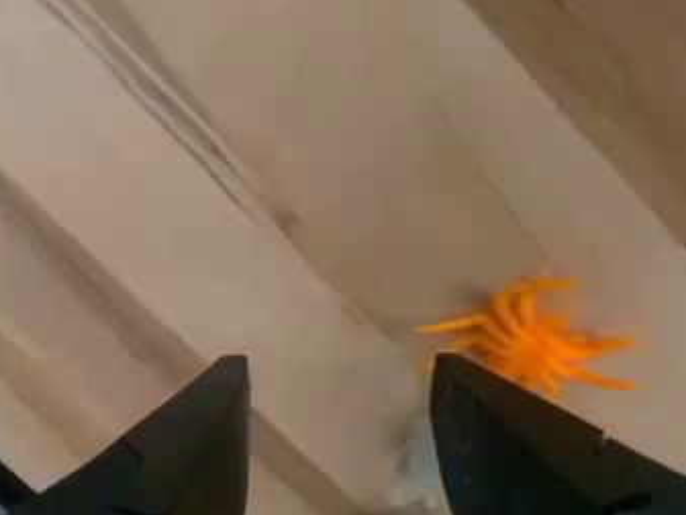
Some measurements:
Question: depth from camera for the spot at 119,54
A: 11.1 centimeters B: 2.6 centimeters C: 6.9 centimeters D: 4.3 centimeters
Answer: A

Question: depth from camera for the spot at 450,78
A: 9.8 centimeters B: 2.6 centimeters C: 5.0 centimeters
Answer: A

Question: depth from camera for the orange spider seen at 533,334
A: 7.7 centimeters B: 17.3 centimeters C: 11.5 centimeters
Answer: C

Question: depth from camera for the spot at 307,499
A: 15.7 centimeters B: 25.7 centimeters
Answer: A

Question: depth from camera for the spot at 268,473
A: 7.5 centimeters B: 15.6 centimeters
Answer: B

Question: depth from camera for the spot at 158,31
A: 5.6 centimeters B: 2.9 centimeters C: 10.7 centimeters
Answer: C

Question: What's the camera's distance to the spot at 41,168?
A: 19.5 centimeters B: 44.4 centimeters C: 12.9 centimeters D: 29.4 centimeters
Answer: C

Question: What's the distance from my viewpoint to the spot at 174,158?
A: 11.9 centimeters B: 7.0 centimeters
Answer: A

